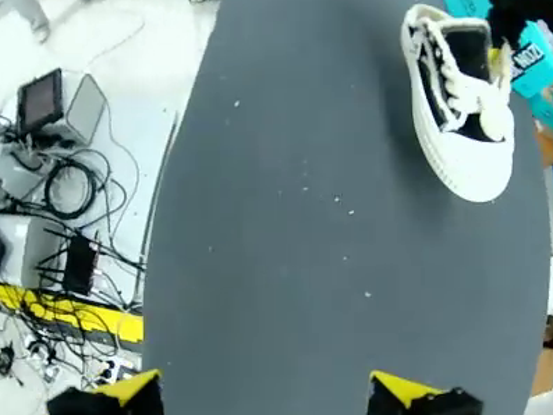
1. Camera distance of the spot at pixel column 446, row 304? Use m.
0.327 m
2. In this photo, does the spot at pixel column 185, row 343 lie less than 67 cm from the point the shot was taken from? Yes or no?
yes
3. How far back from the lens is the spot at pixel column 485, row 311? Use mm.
336 mm
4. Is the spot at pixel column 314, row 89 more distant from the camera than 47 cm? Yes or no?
no
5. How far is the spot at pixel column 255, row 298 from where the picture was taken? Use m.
0.295 m
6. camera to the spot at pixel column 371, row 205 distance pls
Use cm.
34.1 cm
